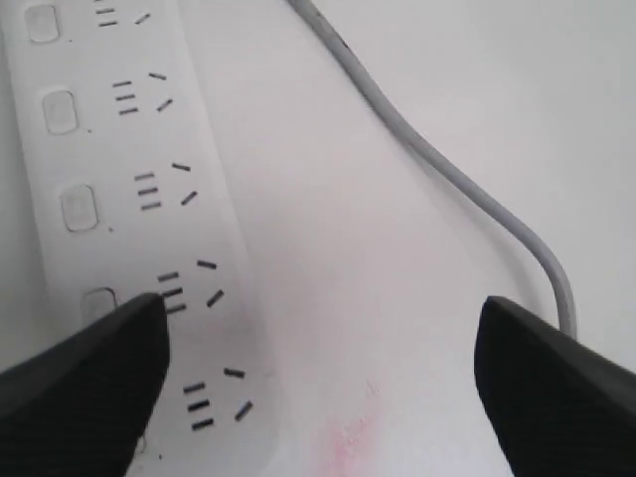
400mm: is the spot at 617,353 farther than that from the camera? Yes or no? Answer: No.
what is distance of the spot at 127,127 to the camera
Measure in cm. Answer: 20.4cm.
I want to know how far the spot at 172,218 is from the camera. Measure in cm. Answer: 19.5cm.
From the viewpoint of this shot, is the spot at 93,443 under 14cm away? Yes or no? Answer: Yes.
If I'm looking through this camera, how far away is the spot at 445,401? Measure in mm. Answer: 195mm.
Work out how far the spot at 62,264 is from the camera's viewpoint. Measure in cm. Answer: 18.5cm.
